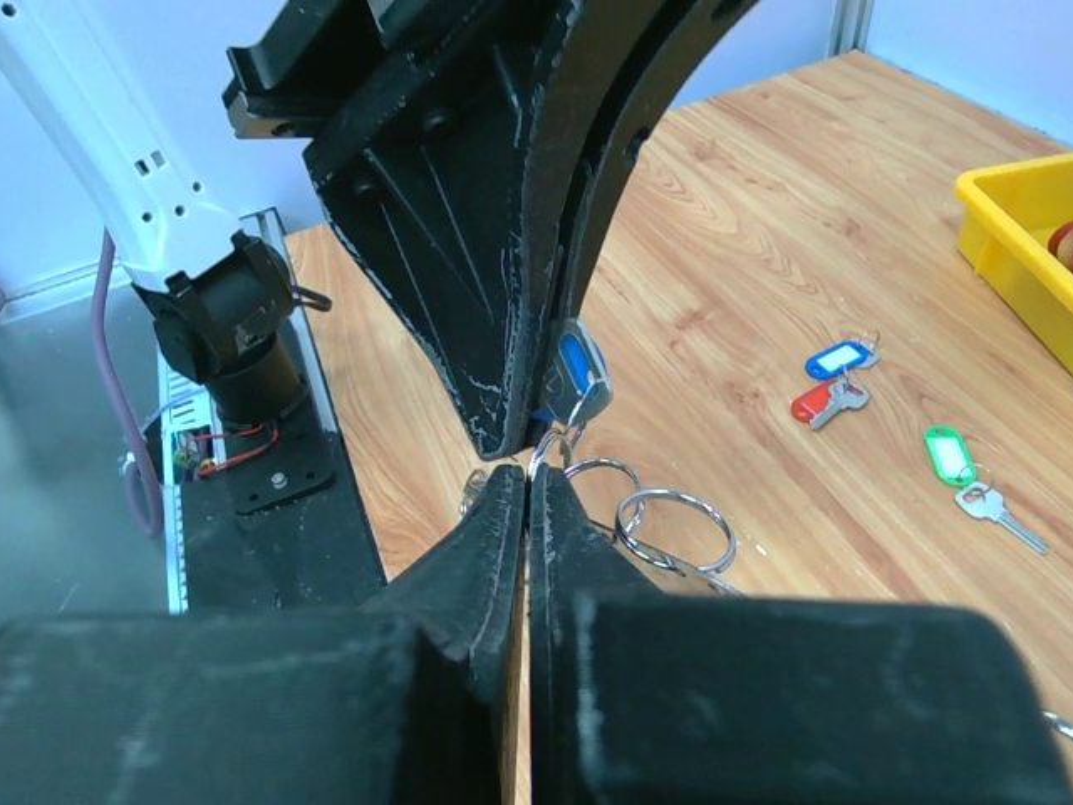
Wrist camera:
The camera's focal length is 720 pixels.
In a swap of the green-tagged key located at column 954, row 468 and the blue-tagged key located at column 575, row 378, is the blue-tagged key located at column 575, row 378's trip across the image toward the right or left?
Right

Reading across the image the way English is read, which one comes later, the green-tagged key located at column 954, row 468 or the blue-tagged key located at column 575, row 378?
The green-tagged key

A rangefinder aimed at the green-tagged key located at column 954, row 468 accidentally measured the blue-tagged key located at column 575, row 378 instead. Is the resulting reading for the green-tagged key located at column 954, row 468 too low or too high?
Too low

